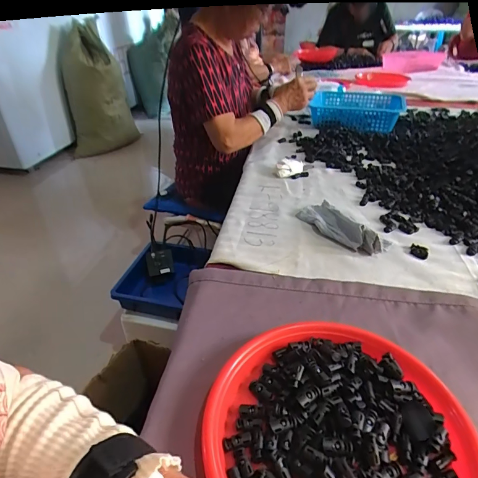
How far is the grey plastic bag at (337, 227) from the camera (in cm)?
64.4
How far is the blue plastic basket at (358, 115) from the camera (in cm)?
116.3
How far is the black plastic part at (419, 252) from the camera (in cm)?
59.1
